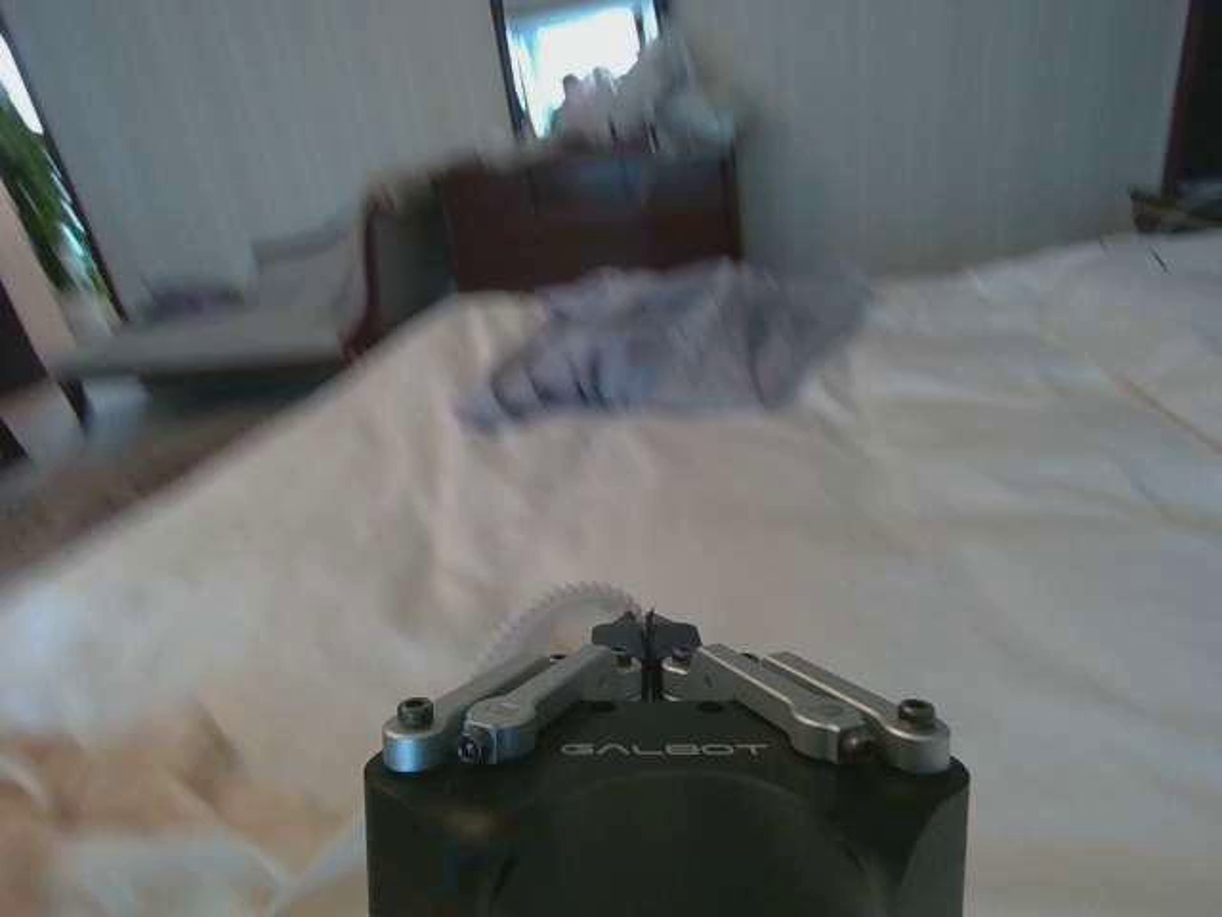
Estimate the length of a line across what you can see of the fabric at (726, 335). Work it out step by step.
Actual size ≈ 50.9 cm
Opposite edges: (515, 352), (856, 326)
Size in pixels = √((856 - 515)² + (352 - 326)²) = 342 px
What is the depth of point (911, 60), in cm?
283.1
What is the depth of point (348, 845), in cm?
39.1
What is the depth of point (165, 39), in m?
3.383
